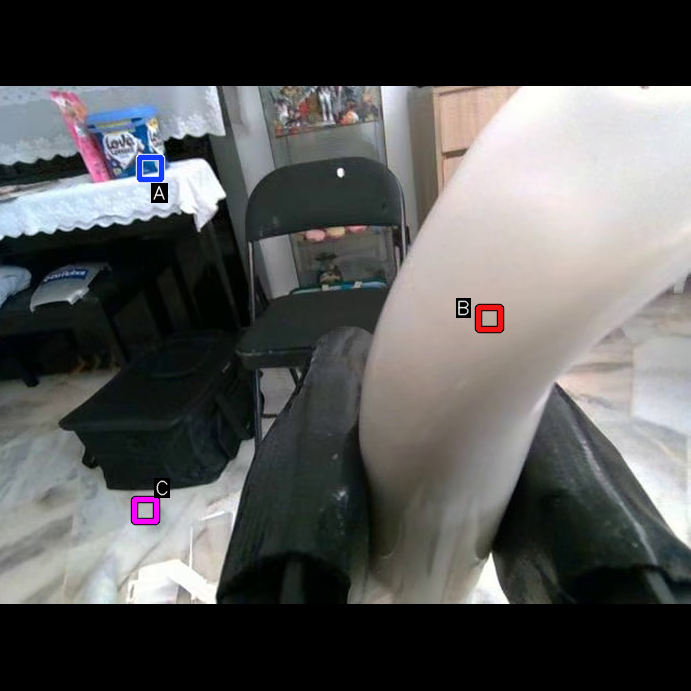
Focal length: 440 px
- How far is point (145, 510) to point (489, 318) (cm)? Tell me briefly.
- Roughly 118.9 cm in a straight line.
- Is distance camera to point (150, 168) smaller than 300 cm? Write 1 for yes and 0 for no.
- 1
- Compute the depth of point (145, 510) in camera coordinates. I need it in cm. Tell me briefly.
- Roughly 104.5 cm.
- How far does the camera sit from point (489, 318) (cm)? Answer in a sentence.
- I'd estimate 6.2 cm.
